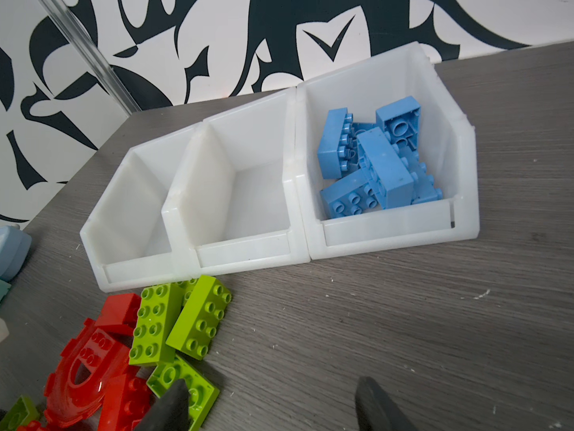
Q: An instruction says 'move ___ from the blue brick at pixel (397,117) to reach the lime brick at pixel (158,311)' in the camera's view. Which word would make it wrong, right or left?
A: Right
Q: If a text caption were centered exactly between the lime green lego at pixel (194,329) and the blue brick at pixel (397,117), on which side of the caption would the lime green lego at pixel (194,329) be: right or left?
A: Left
